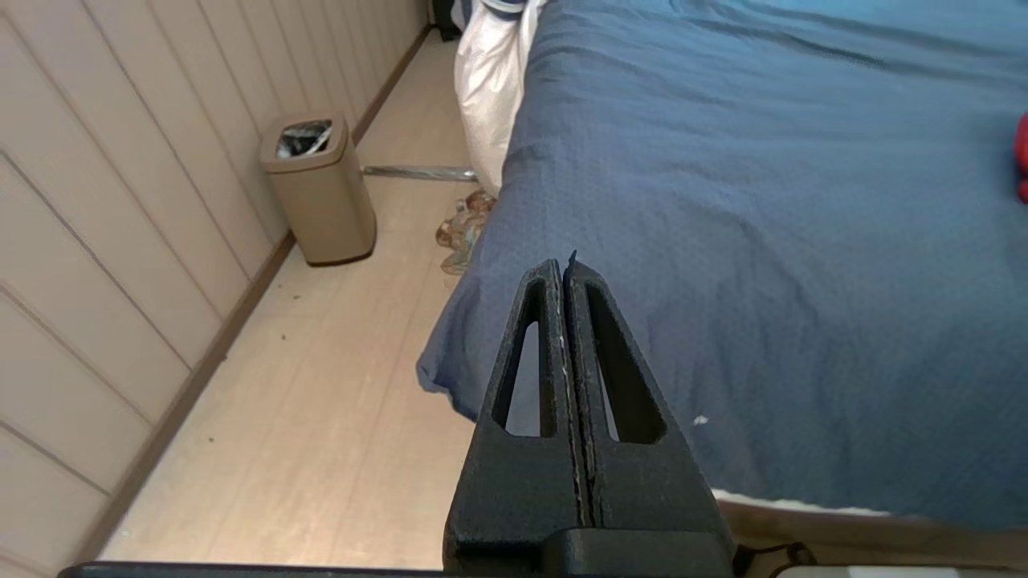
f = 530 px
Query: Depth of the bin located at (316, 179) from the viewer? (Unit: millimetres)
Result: roughly 941 millimetres
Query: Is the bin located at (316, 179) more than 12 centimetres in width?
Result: yes
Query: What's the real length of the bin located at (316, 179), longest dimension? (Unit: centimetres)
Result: roughly 30.2 centimetres
